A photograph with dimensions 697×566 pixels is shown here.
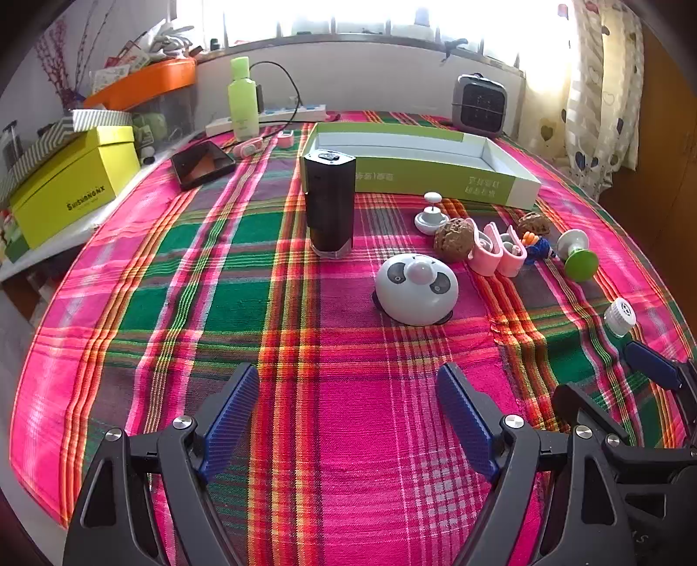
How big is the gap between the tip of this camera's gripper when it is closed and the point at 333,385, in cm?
1.6

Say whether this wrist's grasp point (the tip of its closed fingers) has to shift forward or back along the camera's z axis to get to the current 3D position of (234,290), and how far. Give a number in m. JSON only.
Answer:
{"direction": "forward", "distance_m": 0.025}

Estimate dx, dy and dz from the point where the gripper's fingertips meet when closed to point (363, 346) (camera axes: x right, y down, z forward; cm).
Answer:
(0.8, -1.0, 0.0)

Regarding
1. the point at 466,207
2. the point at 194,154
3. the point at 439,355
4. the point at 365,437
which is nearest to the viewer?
the point at 365,437

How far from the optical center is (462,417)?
83mm

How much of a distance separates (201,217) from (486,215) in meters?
0.262

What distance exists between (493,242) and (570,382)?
0.110 metres

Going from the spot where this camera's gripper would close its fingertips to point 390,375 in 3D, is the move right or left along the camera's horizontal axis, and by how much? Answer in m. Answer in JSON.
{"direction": "right", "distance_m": 0.020}

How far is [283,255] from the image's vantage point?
176mm

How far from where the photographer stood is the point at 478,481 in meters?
0.084

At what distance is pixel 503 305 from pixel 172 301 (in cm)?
21.1

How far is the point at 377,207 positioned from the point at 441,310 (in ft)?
0.390

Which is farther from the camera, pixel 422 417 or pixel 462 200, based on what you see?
pixel 462 200

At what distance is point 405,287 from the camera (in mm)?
135

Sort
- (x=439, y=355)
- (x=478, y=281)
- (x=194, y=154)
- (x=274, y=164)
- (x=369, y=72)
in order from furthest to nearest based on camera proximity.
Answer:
(x=369, y=72), (x=194, y=154), (x=274, y=164), (x=478, y=281), (x=439, y=355)

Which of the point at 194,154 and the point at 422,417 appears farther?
the point at 194,154

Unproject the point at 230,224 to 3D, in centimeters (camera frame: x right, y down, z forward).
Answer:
(-9.9, -6.0, 20.3)

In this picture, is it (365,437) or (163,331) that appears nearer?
(365,437)

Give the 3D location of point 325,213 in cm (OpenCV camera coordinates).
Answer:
(-1.3, -4.7, 14.6)

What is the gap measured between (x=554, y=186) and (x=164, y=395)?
0.509 metres

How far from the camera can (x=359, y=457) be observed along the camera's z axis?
0.312ft

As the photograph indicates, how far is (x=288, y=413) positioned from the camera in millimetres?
108

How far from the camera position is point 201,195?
0.244m

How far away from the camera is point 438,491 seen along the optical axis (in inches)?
3.28

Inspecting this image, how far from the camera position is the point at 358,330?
13.7 cm

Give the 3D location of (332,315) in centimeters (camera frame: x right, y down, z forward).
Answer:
(-0.9, 1.0, 14.3)

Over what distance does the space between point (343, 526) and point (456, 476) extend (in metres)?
0.050
